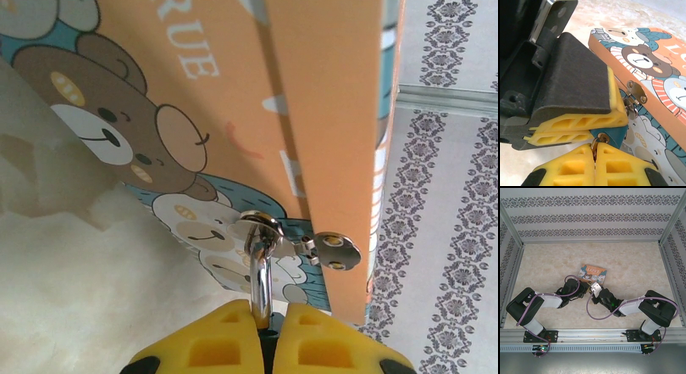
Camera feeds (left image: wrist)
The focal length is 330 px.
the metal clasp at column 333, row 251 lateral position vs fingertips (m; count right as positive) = 0.016
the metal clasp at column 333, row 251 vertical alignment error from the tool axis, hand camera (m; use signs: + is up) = 0.025
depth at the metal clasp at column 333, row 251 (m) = 0.081
